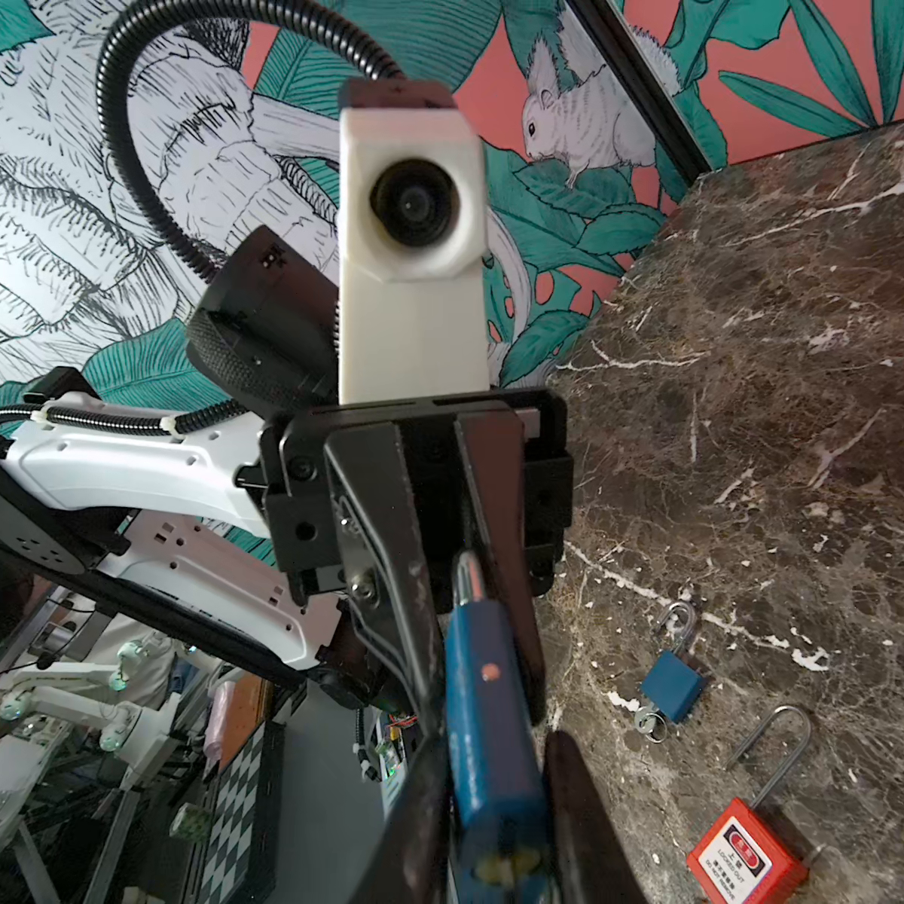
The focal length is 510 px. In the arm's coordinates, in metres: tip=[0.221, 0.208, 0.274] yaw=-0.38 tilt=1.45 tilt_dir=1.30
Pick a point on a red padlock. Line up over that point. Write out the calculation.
Red padlock: pixel (740, 864)
Where the gripper would land: below the picture
Error right in the picture ≈ -0.050 m
Error up in the picture ≈ 0.051 m
Picture right, in the arm's axes = (cos(yaw), sin(yaw)) = (cos(-0.38), sin(-0.38)) = (0.929, -0.371)
Picture up, in the arm's axes = (-sin(yaw), cos(yaw)) = (0.371, 0.929)
Move = error right · picture right + error up · picture up = -0.050 · (0.929, -0.371) + 0.051 · (0.371, 0.929) = (-0.028, 0.066) m
New position = tip + move = (0.221, 0.208) + (-0.028, 0.066) = (0.193, 0.274) m
Length of the move = √((-0.028)² + 0.066²) = 0.072 m
Lined up before the move (within 0.02 m)? 0.072 ≥ 0.02, so no
